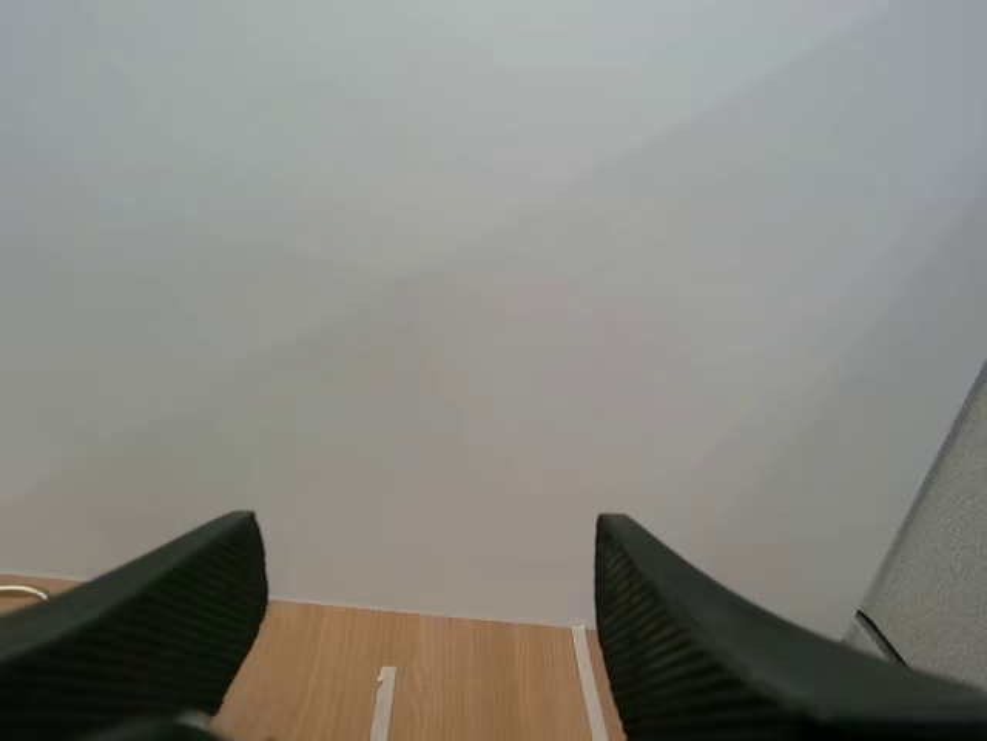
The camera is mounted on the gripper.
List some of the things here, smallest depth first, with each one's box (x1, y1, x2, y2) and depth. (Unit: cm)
white tape strip: [370, 667, 396, 741]; 46.8 cm
white tape strip: [572, 627, 608, 741]; 48.1 cm

